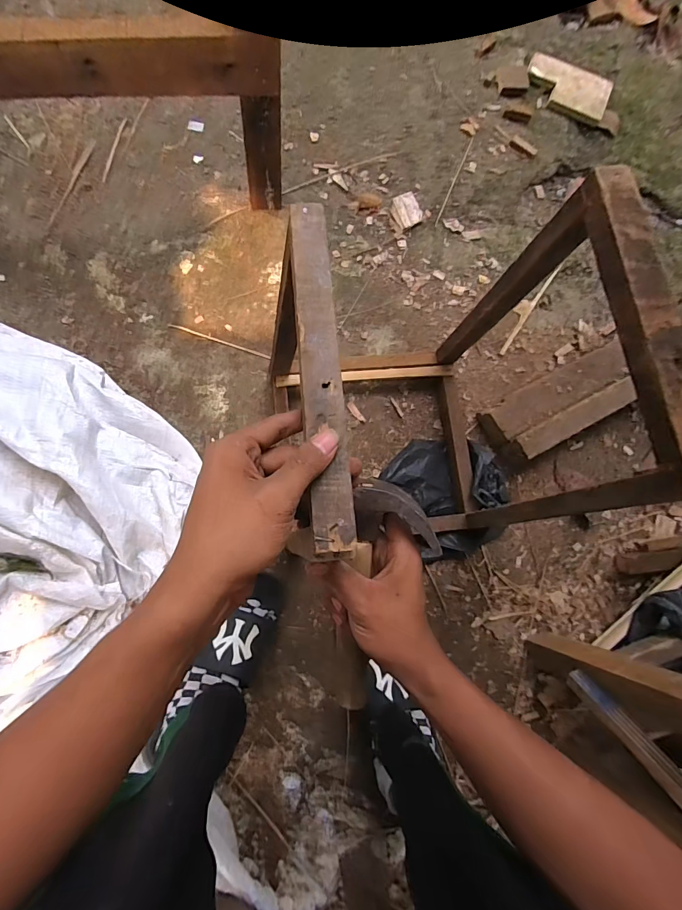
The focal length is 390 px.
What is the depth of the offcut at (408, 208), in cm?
73.5
